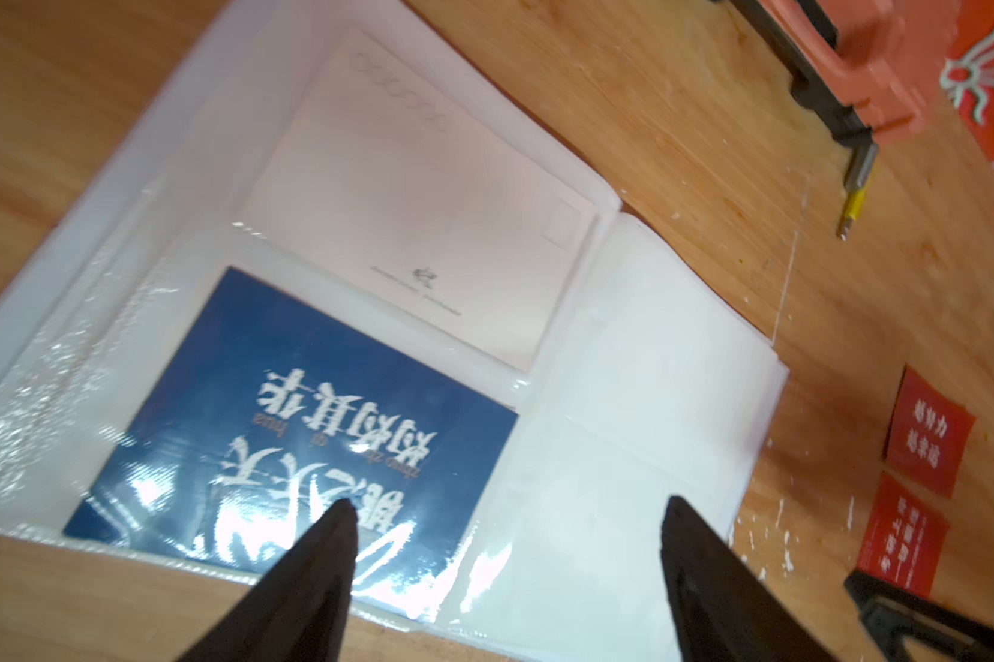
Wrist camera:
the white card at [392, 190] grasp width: 3.9 inches
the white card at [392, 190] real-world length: 6.0 inches
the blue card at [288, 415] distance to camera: 6.9 inches
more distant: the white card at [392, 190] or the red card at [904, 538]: The red card
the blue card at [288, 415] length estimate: 6.1 inches
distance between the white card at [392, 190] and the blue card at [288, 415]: 4.1 inches
